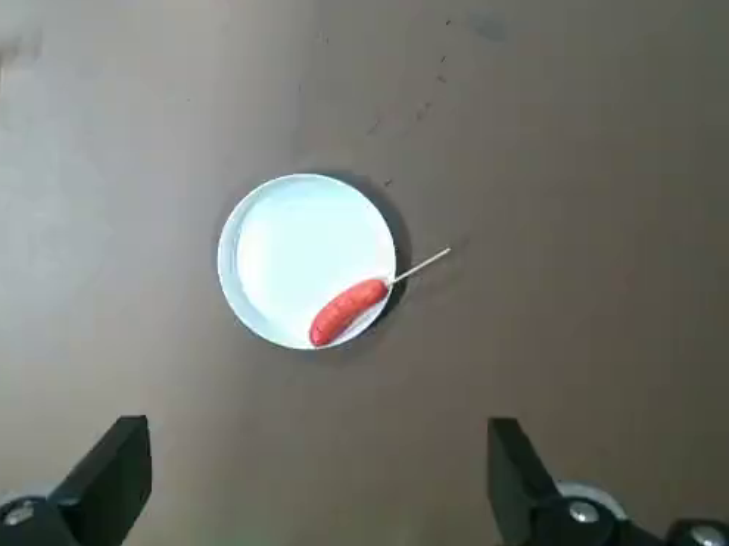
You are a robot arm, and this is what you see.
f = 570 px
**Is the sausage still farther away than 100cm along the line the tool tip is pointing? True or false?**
false

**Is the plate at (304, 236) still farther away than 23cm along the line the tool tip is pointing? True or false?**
true

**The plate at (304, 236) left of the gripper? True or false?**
true

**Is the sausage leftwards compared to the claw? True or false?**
false

